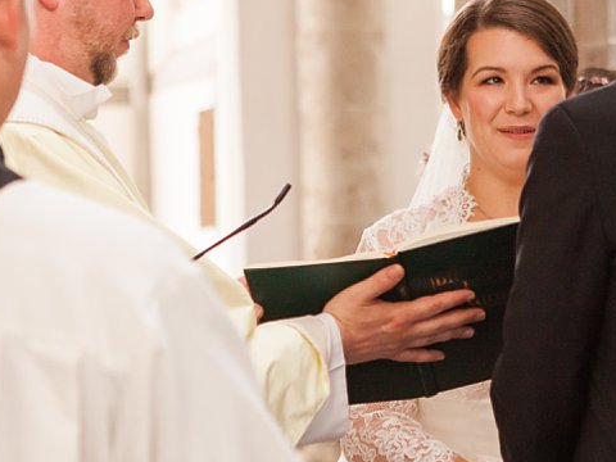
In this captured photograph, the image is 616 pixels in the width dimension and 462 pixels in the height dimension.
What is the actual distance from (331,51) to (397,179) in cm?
80

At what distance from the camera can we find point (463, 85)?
3.52 metres

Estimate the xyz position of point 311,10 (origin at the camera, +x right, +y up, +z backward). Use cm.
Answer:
(2, 124, -928)

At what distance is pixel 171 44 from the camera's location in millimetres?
13910

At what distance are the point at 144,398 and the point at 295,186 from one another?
303 inches

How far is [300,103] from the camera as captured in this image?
941 cm

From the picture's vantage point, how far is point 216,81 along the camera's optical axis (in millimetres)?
11606

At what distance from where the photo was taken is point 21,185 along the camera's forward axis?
1.81 m

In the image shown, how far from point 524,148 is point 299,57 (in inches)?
237

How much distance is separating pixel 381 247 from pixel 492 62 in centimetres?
46

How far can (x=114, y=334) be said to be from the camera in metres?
1.75

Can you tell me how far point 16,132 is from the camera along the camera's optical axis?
2732mm

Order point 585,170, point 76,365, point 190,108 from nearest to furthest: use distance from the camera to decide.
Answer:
point 76,365, point 585,170, point 190,108

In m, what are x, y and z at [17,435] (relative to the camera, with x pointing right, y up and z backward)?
(-0.31, -0.22, -1.79)

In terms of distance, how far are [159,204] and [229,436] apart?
12.8m

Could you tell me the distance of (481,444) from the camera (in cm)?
341

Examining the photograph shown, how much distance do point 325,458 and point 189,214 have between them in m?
4.46

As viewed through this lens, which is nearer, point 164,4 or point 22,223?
point 22,223

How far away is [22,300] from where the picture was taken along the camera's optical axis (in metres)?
1.77

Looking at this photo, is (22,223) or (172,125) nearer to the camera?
(22,223)

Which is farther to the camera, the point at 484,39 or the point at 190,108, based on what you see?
the point at 190,108

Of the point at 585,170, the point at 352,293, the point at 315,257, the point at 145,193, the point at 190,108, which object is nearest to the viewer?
the point at 585,170

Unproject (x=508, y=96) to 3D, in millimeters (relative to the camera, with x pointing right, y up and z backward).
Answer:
(422, 282, -3453)
